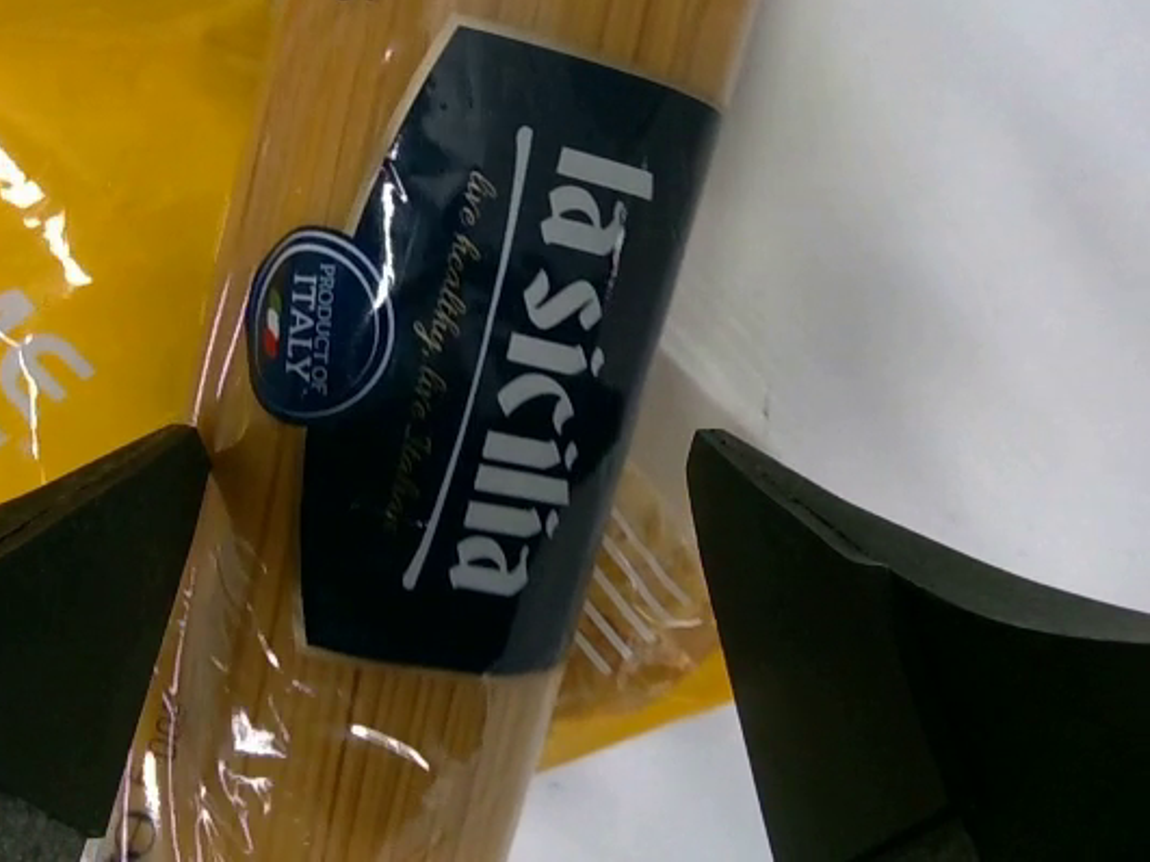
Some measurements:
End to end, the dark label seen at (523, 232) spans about 10.5 cm.
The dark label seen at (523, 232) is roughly 5.0 cm across.
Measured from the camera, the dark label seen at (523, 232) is 13.9 cm away.
